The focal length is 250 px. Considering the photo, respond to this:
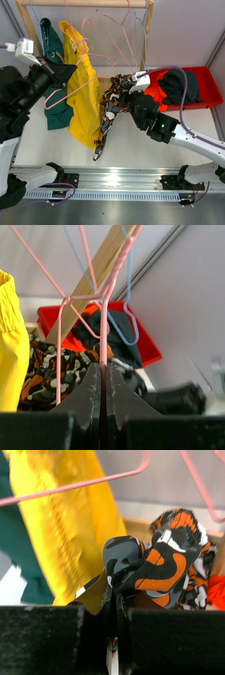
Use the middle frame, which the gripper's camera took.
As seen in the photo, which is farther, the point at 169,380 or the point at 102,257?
the point at 169,380

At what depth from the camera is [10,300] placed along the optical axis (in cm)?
22.8

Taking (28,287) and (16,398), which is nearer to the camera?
(16,398)

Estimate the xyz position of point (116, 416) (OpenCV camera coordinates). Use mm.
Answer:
(1, 23, 71)

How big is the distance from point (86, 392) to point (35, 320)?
0.79m

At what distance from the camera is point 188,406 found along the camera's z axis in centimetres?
28.3

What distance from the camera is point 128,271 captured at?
39.11 inches

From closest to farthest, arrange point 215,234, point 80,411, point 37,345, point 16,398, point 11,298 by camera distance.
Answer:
point 80,411 → point 11,298 → point 16,398 → point 37,345 → point 215,234

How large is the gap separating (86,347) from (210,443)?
77.9cm

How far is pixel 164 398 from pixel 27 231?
0.58m

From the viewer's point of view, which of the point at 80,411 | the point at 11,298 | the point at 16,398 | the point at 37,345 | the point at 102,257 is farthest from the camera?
the point at 37,345

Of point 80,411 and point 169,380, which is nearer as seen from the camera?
point 80,411

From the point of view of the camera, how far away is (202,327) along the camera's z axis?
90.5 cm

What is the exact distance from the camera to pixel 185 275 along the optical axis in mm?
938

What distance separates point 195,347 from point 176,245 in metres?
0.40

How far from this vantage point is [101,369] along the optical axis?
12.7 centimetres

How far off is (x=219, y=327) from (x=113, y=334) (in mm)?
368

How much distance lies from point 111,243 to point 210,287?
525 mm

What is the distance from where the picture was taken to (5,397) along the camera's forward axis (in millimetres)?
277

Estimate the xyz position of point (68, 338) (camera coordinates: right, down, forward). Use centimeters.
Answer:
(-14.1, 0.2, 80.1)

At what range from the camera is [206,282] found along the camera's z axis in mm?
882

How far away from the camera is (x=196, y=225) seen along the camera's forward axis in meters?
0.89

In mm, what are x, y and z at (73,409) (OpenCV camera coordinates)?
(-12, 23, 79)
